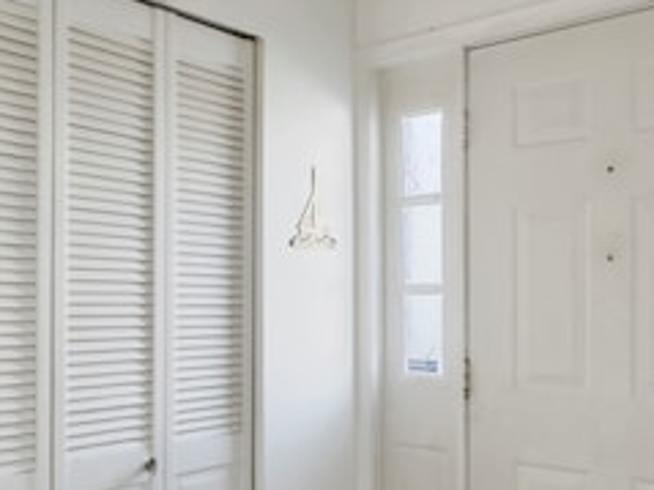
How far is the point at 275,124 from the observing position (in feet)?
7.28

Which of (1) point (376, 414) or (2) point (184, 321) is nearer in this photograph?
(2) point (184, 321)

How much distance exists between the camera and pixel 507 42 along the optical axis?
2.18 metres

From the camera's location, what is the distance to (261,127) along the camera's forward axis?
7.17 feet

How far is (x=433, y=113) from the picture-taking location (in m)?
2.35

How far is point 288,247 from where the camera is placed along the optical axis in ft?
7.24

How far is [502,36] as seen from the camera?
2168 millimetres

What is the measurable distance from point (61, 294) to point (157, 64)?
2.17 ft

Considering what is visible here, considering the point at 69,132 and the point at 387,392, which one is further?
the point at 387,392

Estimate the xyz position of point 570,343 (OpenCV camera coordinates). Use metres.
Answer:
(0.71, 0.29, 1.98)

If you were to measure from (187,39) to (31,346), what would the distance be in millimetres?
924

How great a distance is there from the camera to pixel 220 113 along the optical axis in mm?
2126

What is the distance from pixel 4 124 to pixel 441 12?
4.33ft

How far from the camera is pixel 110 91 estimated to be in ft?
6.19

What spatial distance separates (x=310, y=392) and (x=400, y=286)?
471mm

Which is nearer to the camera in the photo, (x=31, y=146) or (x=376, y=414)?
(x=31, y=146)

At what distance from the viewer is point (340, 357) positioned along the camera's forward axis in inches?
92.0

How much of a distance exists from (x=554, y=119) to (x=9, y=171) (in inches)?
56.6

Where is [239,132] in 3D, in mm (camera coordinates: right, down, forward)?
(-246, -318, 2172)

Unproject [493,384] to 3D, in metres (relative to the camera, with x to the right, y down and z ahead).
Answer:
(0.52, 0.44, 2.12)

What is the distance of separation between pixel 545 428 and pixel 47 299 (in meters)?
1.39

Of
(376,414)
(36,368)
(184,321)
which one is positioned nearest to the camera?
(36,368)

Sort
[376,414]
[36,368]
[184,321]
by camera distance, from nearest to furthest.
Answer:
[36,368] < [184,321] < [376,414]
